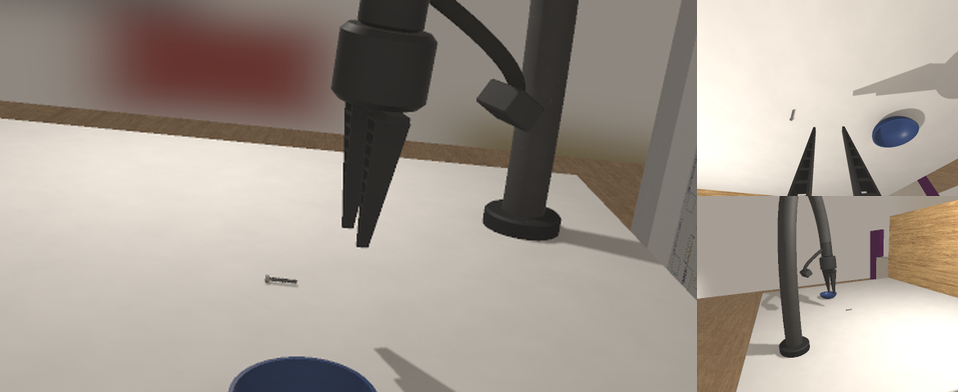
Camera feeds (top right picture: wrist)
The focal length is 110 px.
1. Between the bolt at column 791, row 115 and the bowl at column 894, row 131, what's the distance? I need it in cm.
approx. 24.5 cm
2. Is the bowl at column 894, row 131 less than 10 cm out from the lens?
no
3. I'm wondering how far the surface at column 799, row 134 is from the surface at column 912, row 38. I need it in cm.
approx. 28.3 cm
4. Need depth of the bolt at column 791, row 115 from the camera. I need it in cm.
approx. 22.3 cm
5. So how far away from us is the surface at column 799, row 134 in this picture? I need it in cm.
approx. 26.2 cm
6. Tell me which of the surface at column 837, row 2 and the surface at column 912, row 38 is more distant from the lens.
the surface at column 912, row 38
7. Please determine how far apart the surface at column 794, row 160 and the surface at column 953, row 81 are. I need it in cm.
approx. 42.4 cm
